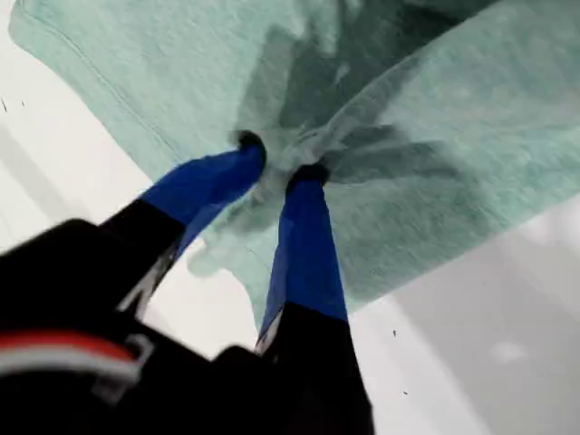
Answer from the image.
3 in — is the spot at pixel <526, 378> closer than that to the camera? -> No
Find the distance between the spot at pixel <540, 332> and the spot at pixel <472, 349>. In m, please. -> 0.027 m
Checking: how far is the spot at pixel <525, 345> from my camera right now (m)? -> 0.156 m
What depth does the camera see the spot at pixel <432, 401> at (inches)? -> 7.7 in
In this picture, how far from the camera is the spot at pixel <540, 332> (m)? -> 0.151 m
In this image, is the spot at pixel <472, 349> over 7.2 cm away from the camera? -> Yes
